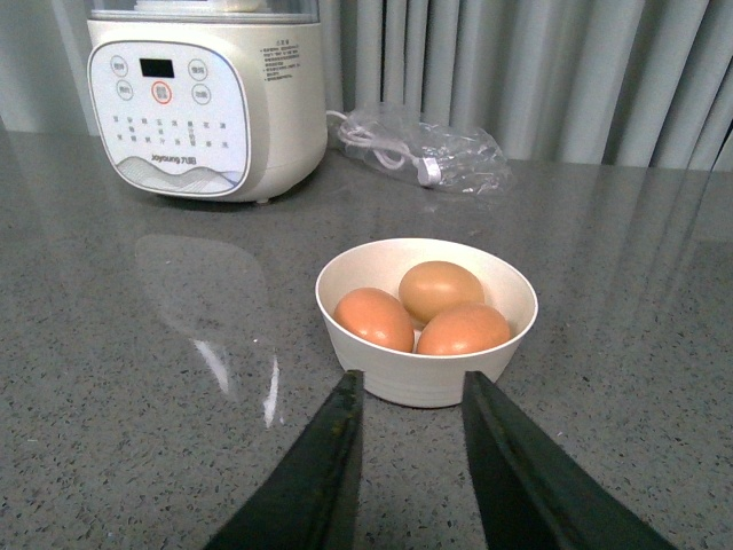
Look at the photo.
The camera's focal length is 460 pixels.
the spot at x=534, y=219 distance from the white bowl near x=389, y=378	30.7 centimeters.
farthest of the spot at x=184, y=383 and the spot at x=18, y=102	The spot at x=18, y=102.
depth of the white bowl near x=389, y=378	22.2 centimeters.
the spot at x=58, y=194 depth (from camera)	49.5 centimeters.
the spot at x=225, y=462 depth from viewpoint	20.8 centimeters.
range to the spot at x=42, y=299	31.8 centimeters.
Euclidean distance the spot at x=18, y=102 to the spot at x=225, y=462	79.3 centimeters.
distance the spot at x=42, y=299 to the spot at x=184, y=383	15.1 centimeters.
